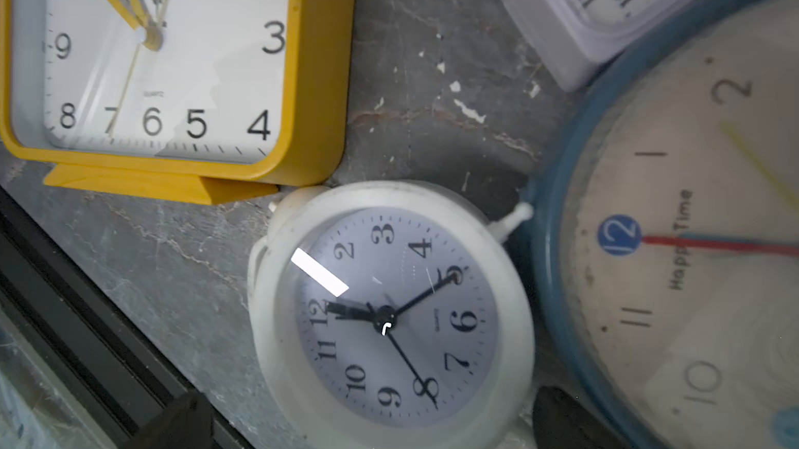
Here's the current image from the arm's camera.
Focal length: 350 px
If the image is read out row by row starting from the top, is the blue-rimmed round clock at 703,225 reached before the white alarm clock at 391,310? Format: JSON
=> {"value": "yes"}
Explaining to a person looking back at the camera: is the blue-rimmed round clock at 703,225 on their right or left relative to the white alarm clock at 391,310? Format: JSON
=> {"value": "left"}
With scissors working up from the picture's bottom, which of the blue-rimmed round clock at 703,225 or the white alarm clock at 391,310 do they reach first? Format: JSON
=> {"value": "the white alarm clock"}
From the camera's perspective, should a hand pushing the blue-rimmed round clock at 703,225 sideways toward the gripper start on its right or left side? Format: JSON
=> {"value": "right"}
